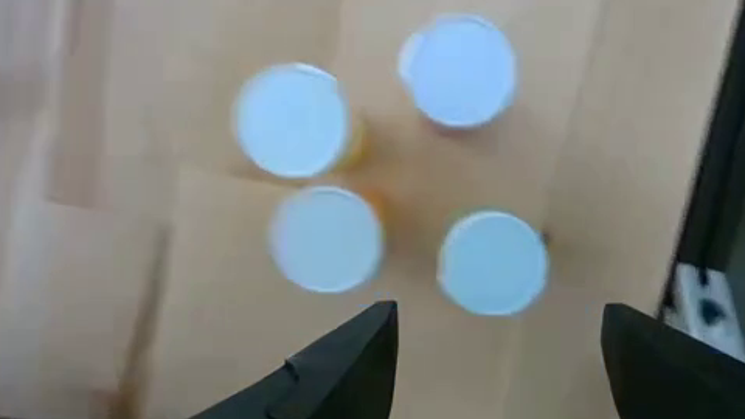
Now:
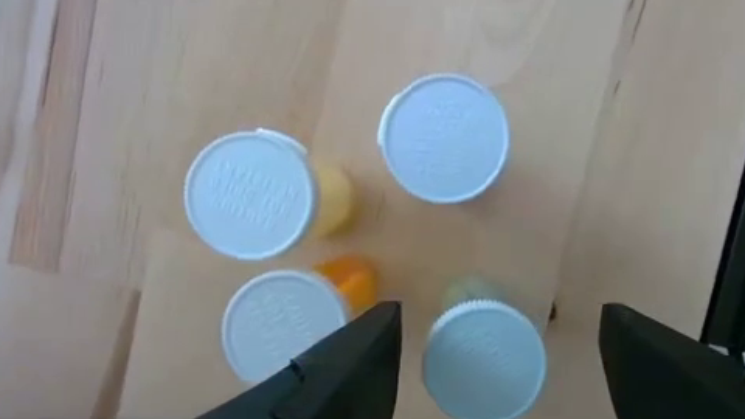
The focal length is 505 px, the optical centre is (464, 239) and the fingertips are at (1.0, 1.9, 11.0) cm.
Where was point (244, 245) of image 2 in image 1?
[289, 164]
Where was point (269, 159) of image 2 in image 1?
[309, 88]
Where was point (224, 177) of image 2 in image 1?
[269, 104]
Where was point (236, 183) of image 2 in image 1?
[280, 110]
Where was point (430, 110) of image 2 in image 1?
[450, 45]
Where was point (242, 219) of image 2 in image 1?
[287, 141]
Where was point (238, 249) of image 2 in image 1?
[284, 167]
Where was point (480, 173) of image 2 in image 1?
[490, 102]
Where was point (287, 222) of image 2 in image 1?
[325, 144]
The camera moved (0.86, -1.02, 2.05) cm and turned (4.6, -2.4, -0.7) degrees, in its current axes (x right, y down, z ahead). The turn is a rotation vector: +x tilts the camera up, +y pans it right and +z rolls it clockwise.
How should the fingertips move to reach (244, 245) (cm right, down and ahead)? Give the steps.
Same point in image 1: (289, 164)
Lens distortion: small
Corrected for the turn = (289, 164) rotated by (-4.6, 2.4, 0.7) degrees = (314, 204)
Disparity in x = 314 - 244 = 70 px
Pixels from centre = 314 - 464 = -150 px
Depth = (focal length * move right - pixels from centre * move ahead) / disparity = (505 * 0.86 - (-150) * 2.05) / 70 = (434.3 - (-307.5)) / 70 = 741.8 / 70 = 10.6 cm
Right of the camera = (x - centre x) * depth / focal length = (244 - 464) * 10.6 / 505 = -4.6 cm
Down from the camera = (y - centre y) * depth / focal length = (245 - 239) * 10.6 / 505 = 0.1 cm
From the fingertips = (right, down, depth) - fingertips = (-4.6, 0.1, 10.6) - (1.0, 1.9, 11.0) = (-5.6, -1.8, -0.4) cm
If I closed now, would that point be between the fingertips? no
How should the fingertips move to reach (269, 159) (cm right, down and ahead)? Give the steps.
Same point in image 1: (309, 88)
Lens distortion: small
Corrected for the turn = (309, 88) rotated by (-4.6, 2.4, 0.7) degrees = (336, 131)
Disparity in x = 336 - 269 = 67 px
Pixels from centre = 336 - 464 = -128 px
Depth = (focal length * move right - pixels from centre * move ahead) / disparity = (505 * 0.86 - (-128) * 2.05) / 67 = (434.3 - (-262.4)) / 67 = 696.7 / 67 = 10.4 cm
Right of the camera = (x - centre x) * depth / focal length = (269 - 464) * 10.4 / 505 = -4.0 cm
Down from the camera = (y - centre y) * depth / focal length = (159 - 239) * 10.4 / 505 = -1.6 cm
From the fingertips = (right, down, depth) - fingertips = (-4.0, -1.6, 10.4) - (1.0, 1.9, 11.0) = (-5.0, -3.5, -0.6) cm
If I closed now, would that point be between the fingertips? no
